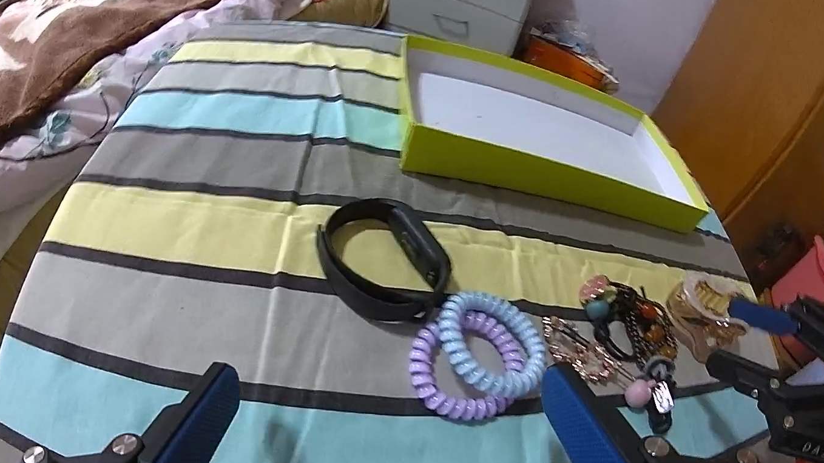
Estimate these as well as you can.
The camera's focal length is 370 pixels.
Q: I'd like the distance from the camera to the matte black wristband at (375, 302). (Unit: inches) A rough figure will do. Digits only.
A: 6
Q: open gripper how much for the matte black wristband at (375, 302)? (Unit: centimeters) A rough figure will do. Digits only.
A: 5
